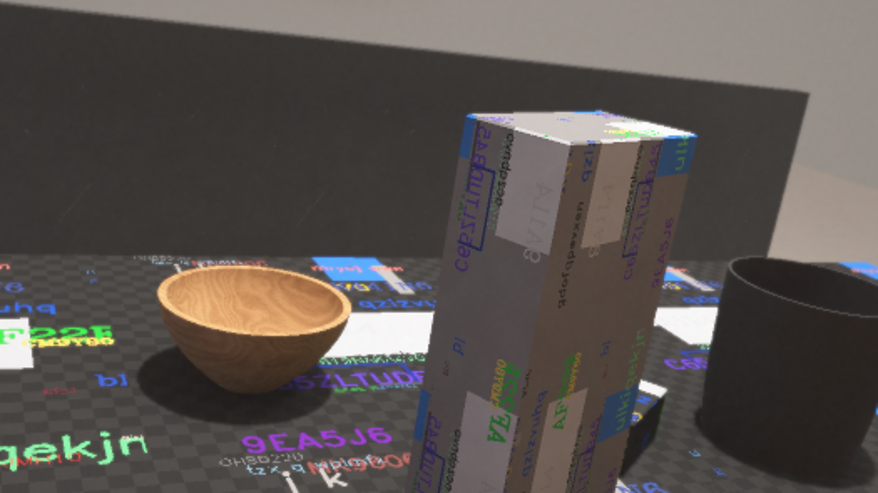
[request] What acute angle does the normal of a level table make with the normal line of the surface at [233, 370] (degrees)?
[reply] 53
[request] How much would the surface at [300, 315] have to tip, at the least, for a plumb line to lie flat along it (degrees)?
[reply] 31
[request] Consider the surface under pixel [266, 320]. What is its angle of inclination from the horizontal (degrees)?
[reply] 53
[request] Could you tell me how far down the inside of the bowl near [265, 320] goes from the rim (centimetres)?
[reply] 4.1
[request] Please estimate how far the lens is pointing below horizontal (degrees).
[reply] 16
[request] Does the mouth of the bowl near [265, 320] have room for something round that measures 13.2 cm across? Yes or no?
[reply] no
